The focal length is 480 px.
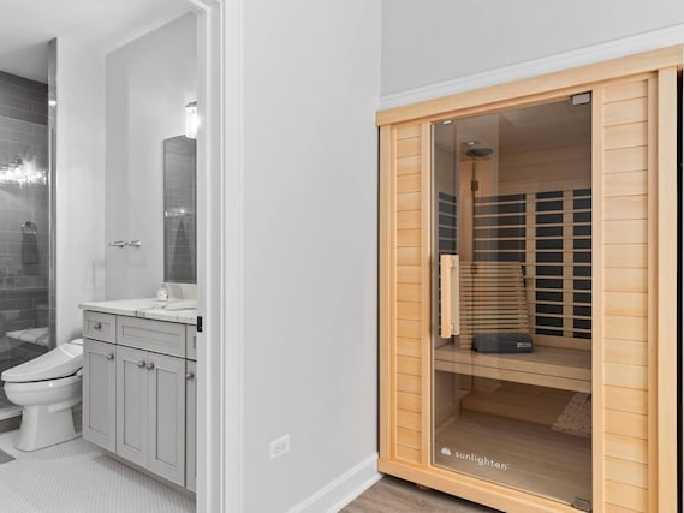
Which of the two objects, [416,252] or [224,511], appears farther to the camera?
[416,252]

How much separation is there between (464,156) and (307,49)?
2.90 ft

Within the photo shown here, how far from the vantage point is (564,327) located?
2.07 metres

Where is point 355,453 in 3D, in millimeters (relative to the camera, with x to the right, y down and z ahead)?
(66, 993, 2428)

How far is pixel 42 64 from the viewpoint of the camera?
12.6 ft

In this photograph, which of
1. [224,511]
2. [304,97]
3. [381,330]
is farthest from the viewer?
[381,330]

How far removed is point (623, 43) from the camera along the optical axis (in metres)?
1.95

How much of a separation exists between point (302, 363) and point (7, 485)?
5.59ft

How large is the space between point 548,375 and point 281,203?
1.37 meters

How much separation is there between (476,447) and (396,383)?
49 cm

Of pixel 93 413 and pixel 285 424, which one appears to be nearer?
pixel 285 424

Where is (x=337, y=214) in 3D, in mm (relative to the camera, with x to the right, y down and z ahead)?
(-24, -204, 2330)

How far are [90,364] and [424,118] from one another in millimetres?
2277

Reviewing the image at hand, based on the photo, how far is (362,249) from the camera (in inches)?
98.7

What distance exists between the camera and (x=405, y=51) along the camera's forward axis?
255 cm

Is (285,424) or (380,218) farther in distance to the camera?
(380,218)

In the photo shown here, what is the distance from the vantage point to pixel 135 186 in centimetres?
346

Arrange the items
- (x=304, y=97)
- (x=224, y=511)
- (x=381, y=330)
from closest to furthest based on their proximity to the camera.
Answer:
(x=224, y=511)
(x=304, y=97)
(x=381, y=330)

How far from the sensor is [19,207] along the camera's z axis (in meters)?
3.64

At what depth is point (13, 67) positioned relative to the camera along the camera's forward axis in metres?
3.84

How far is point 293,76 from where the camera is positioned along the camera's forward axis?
2084 millimetres

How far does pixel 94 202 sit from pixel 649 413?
12.1 feet

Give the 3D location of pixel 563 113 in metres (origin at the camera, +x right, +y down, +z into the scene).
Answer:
(0.95, -0.61, 2.08)
